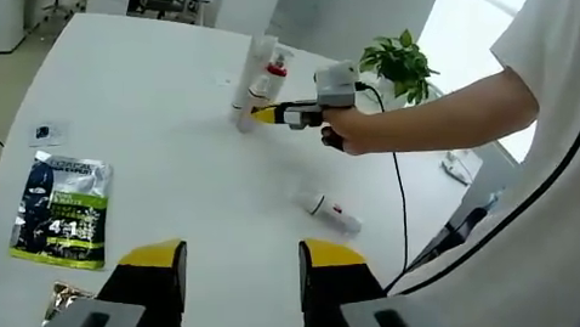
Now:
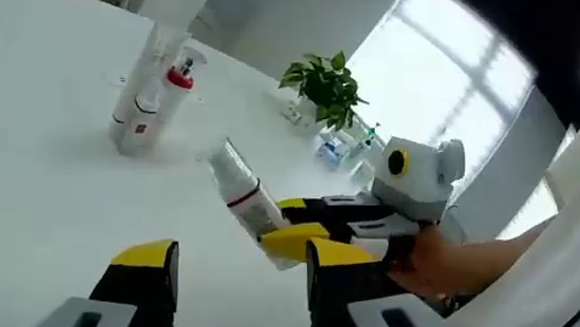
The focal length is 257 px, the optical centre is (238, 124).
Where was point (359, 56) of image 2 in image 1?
[429, 29]
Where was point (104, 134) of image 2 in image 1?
[224, 119]
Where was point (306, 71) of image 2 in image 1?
[378, 53]
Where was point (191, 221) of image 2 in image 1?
[298, 172]
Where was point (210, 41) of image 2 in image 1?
[288, 42]
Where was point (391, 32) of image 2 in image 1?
[451, 0]
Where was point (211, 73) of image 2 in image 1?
[299, 64]
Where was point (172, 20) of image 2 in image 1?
[249, 28]
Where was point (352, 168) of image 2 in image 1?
hidden
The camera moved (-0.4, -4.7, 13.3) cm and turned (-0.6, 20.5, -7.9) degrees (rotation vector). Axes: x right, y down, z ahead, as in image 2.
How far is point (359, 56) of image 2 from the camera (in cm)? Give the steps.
Same point in image 1: (429, 29)
Lens distortion: too large to triangulate
Depth by eye ~ 234.4 cm
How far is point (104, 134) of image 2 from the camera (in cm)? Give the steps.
Same point in image 1: (224, 119)
Lens distortion: too large to triangulate
Depth by eye ~ 34.3 cm
